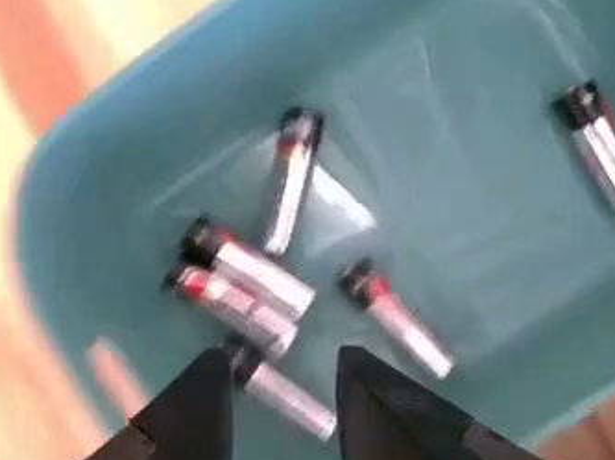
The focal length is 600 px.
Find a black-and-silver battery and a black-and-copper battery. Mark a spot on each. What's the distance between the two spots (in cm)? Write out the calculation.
Black-and-silver battery: pixel (364, 285), depth ≈ 20.8 cm
Black-and-copper battery: pixel (211, 290), depth ≈ 20.7 cm
Gap across the image ≈ 5.3 cm
Depth gap = 20.8 - 20.7 = 0.1 cm
Total distance = sqrt(gap across the image^2 + depth gap^2) = sqrt(5.3^2 + 0.1^2) = 5.3 cm
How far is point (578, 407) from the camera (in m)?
0.166
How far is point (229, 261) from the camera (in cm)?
20.7
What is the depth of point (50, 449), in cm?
22.4
